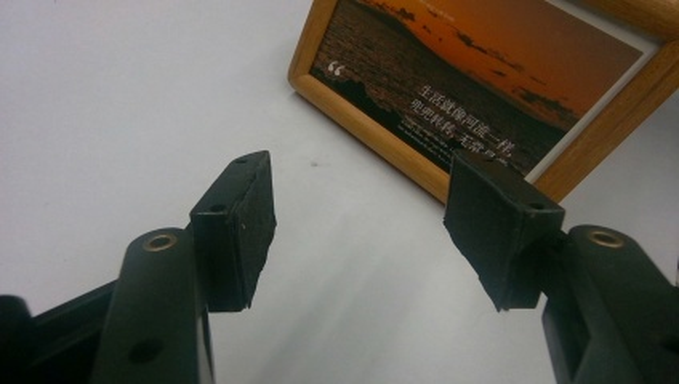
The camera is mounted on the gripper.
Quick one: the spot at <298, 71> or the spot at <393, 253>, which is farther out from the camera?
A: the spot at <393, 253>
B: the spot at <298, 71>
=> B
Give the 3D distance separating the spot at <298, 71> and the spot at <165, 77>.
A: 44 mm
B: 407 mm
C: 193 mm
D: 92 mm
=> D
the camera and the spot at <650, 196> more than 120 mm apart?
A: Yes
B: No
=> A
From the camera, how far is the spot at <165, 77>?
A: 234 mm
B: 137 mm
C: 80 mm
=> A
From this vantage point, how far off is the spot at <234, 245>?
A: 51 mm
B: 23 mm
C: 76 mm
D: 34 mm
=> C
